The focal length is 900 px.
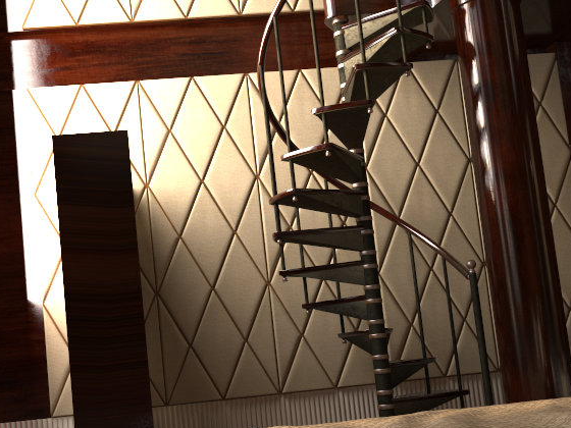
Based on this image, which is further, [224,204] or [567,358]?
[224,204]

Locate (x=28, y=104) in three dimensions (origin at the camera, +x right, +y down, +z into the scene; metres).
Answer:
(-1.39, -0.59, 4.82)

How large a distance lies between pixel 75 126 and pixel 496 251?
227 centimetres

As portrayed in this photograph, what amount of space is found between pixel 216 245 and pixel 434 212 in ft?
4.02

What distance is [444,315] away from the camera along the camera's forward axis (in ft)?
16.4

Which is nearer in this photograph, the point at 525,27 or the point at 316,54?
the point at 316,54

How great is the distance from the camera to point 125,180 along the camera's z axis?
361 cm

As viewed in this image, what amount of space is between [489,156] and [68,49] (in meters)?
2.37

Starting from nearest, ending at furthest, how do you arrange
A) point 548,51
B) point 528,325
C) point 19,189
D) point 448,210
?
1. point 528,325
2. point 19,189
3. point 448,210
4. point 548,51

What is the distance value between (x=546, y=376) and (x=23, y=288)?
262 cm

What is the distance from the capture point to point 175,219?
4839 mm

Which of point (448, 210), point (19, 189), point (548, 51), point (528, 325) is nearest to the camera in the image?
point (528, 325)

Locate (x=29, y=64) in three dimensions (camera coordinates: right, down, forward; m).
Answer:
(-1.42, -0.83, 4.95)

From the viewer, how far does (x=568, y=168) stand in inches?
207

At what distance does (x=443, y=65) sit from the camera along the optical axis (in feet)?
17.1

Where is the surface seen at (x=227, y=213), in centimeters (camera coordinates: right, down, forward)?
(-31, 0, 489)

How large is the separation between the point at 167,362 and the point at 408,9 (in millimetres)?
2143

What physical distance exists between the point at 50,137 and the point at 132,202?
1418 millimetres

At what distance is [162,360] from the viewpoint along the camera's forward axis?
472 cm

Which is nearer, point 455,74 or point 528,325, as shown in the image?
point 528,325

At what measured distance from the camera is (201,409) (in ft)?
15.5

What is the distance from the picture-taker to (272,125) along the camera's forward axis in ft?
15.4

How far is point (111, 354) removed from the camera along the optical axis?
349 cm
